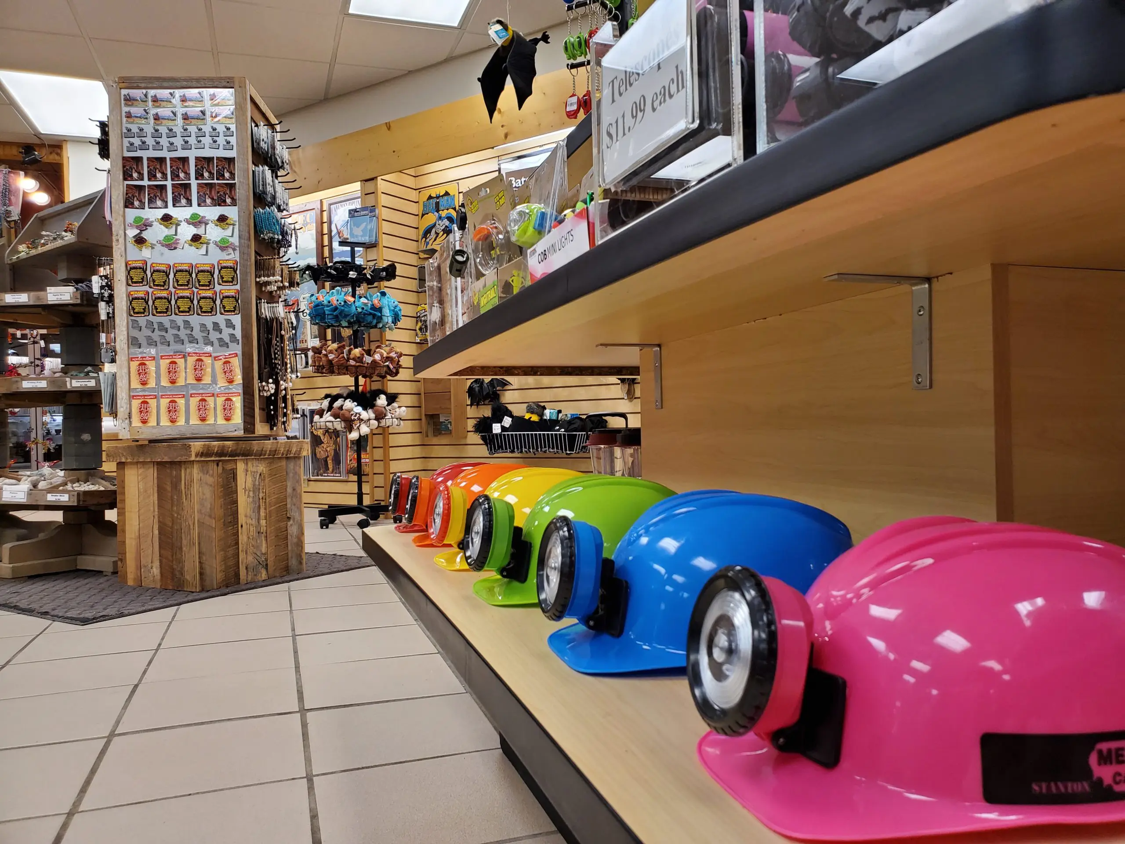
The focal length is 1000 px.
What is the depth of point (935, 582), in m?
0.939
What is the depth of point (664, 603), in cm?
123.3
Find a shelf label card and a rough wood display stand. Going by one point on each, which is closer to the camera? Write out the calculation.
Shelf label card: at (559, 246), depth ≈ 158.8 cm
Rough wood display stand: at (209, 512), depth ≈ 390.1 cm
Depths: 158.8 < 390.1
Closer: shelf label card
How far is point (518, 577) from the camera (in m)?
1.563
